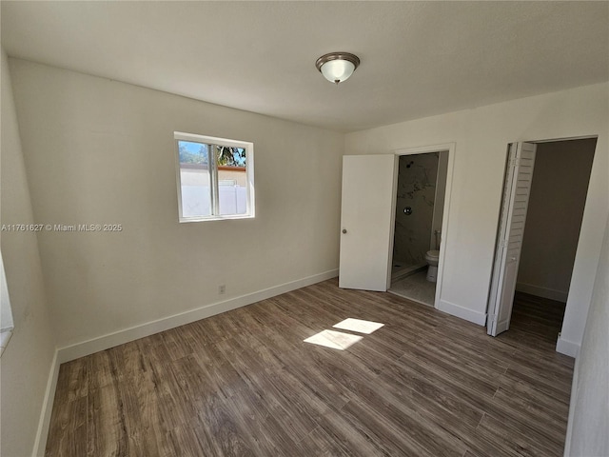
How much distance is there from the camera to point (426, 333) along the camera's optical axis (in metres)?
2.56

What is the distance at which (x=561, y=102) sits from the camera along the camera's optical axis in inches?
84.4

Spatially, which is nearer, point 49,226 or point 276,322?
point 49,226

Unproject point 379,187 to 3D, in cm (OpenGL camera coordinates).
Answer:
(104, 58, -348)

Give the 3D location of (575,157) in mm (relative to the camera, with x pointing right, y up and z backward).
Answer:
(3416, 895, -3148)

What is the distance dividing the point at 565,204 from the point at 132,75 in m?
5.02

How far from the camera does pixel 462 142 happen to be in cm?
278

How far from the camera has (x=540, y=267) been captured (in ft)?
11.4

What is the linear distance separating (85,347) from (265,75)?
273cm

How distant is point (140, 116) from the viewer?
2.21m

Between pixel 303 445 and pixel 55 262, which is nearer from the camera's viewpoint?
pixel 303 445

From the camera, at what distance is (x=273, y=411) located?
65.3 inches

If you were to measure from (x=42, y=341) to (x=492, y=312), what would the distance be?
3799 millimetres

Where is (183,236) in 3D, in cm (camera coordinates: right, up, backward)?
(-125, -8, -258)

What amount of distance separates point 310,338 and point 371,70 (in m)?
2.38

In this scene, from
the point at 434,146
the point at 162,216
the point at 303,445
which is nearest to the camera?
the point at 303,445

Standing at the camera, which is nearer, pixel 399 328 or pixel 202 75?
pixel 202 75

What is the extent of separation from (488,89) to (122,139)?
3.19 meters

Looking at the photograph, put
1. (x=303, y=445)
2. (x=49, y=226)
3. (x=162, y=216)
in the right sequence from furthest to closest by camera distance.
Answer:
(x=162, y=216), (x=49, y=226), (x=303, y=445)

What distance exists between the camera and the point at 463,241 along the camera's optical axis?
2840 mm

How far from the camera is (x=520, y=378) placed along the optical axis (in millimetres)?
1956

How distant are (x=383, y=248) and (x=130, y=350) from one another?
10.2 ft

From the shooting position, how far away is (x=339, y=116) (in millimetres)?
3041
